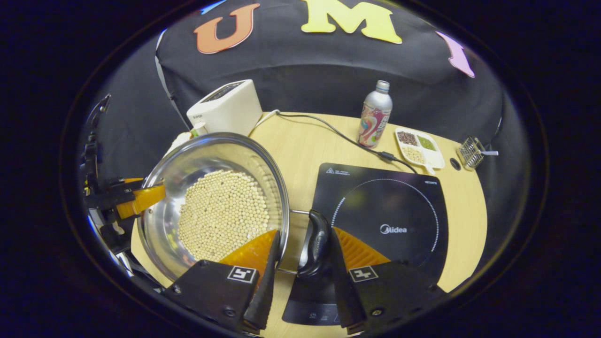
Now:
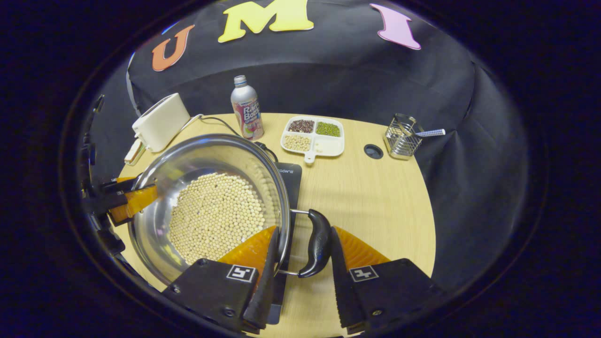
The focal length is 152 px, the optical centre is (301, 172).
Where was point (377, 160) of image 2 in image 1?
[458, 172]
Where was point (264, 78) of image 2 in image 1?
[355, 81]
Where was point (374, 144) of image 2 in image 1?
[454, 158]
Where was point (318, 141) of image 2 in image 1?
[426, 154]
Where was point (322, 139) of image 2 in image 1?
[427, 152]
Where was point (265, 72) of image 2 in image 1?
[357, 75]
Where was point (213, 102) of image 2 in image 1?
[288, 98]
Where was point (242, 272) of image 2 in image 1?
on the gripper
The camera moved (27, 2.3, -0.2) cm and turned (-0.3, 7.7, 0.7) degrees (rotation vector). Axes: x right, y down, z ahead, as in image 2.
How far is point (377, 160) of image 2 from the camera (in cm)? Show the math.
Same point in image 1: (458, 172)
Lens distortion: too large to triangulate
Depth by eye ≈ 33.6 cm
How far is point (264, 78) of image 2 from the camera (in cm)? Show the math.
Same point in image 1: (355, 81)
Lens distortion: too large to triangulate
Depth by eye ≈ 43.7 cm
